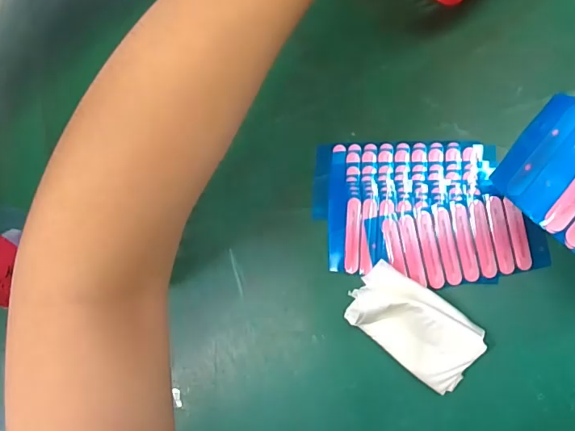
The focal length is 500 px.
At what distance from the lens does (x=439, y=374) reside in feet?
0.99

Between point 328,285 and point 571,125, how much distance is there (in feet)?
0.69

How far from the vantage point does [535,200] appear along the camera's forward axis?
19.3cm

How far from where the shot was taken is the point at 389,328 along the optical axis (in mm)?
314

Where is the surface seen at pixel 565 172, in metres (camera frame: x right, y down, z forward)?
(0.116, -0.018, 0.185)

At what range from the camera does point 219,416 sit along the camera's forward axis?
385 millimetres

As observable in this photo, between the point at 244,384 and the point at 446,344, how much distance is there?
0.541ft

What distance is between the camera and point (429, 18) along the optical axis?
33.8 centimetres

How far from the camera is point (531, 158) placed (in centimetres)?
19.9

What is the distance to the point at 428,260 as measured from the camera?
0.32 meters

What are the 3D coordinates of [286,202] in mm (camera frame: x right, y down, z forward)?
(-1, -10, 372)

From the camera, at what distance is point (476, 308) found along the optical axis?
304 millimetres

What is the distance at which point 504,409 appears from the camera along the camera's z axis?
0.956 feet

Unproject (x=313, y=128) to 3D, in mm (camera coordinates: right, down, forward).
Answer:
(19, -64, 369)

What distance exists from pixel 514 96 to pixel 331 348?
0.22 m
